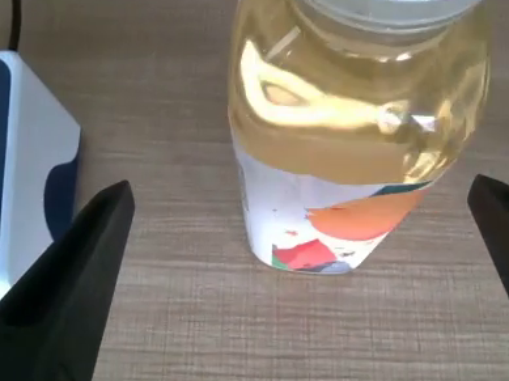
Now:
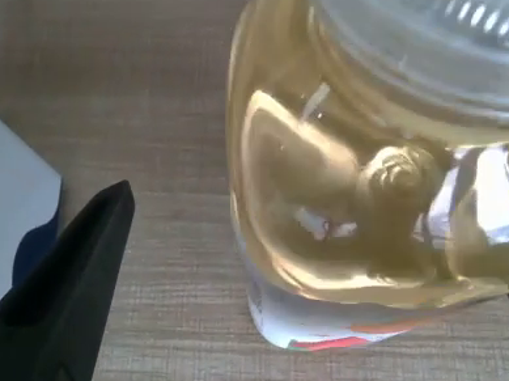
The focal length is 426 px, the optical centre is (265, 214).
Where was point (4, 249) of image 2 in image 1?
[37, 178]
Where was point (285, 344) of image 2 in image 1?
[268, 261]
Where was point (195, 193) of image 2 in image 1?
[195, 141]
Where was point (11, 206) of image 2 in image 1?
[41, 144]
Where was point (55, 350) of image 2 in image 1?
on the gripper
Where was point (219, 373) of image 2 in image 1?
[213, 287]
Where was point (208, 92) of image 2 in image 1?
[207, 56]
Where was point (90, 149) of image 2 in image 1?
[104, 105]
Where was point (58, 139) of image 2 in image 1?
[76, 96]
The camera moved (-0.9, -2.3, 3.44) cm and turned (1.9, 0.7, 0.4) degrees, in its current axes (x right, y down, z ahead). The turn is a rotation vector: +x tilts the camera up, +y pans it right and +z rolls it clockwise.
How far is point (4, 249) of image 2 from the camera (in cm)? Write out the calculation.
Same point in image 1: (37, 178)
Lens distortion: small
Corrected for the turn = (37, 178) rotated by (-1.9, -0.7, -0.4) degrees = (31, 194)
Parallax in y = 194 - 249 = -55 px
Pixels from centre = 194 - 214 = -20 px
Depth = (focal length × move down - pixels from centre × move ahead) / parallax = (426 × (-2.3) - (-20) × 3.44) / (-55) = (-979.8 - (-68.8)) / (-55) = -911 / (-55) = 16.6 cm
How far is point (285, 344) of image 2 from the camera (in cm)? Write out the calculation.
Same point in image 1: (268, 261)
Lens distortion: small
Corrected for the turn = (268, 261) rotated by (-1.9, -0.7, -0.4) degrees = (263, 275)
Parallax in y = 275 - 344 = -69 px
Pixels from centre = 275 - 214 = 61 px
Depth = (focal length × move down - pixels from centre × move ahead) / parallax = (426 × (-2.3) - 61 × 3.44) / (-69) = (-979.8 - 209.84) / (-69) = -1189.64 / (-69) = 17.2 cm
